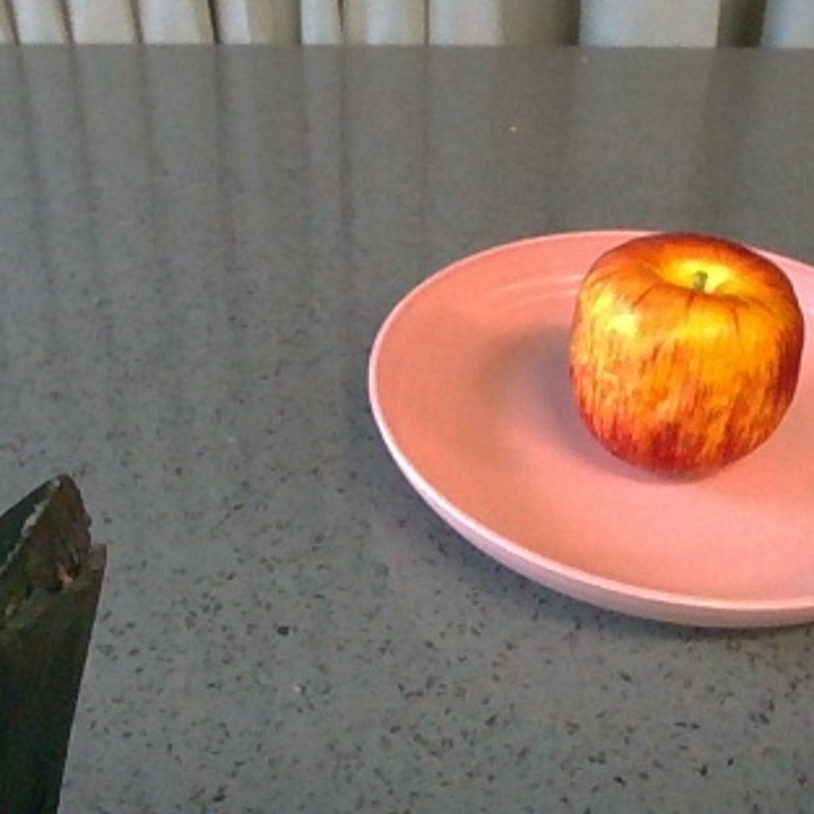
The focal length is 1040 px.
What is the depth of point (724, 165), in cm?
55.3
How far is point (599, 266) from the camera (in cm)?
32.5
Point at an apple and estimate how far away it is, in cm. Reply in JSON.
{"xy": [687, 336], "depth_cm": 29.0}
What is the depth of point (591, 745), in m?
0.247
